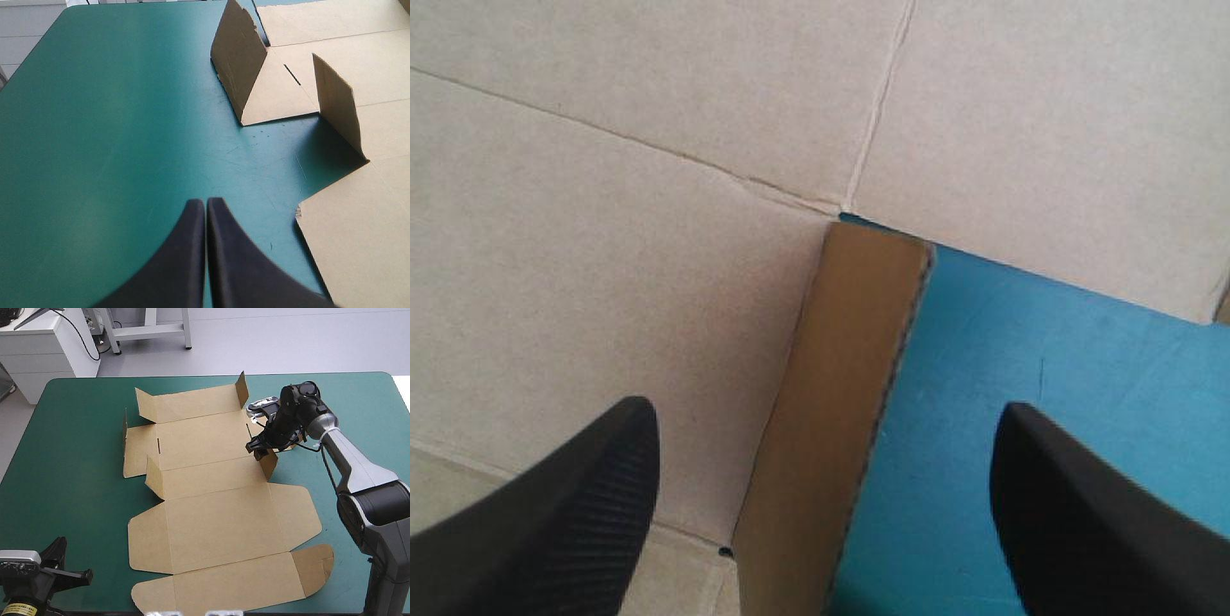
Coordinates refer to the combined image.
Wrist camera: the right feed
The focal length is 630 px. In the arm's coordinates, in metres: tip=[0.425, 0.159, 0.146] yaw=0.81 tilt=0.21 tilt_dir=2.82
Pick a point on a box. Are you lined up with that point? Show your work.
Box: pixel (603, 257)
Spot straight below the gripper: (841, 357)
Offset right in the picture ≈ -0.068 m
Offset up in the picture ≈ 0.026 m
Picture right, in the arm's axes = (cos(yaw), sin(yaw)) = (cos(0.81), sin(0.81)) = (0.689, 0.724)
Picture up, in the arm's axes = (-sin(yaw), cos(yaw)) = (-0.724, 0.689)
Move = offset right × picture right + offset up × picture up = -0.068 × (0.689, 0.724) + 0.026 × (-0.724, 0.689) = (-0.066, -0.031) m
Goal = tip + move = (0.425, 0.159) + (-0.066, -0.031) = (0.359, 0.128) m
Distance to move = √((-0.066)² + (-0.031)²) = 0.073 m
Lined up (within 0.02 m)? 0.073 ≥ 0.02, so no
